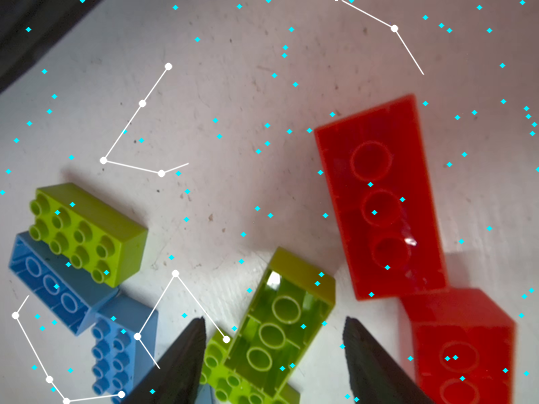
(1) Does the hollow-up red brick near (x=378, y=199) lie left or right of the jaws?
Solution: right
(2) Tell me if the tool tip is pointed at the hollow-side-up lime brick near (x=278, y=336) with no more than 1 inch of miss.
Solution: yep
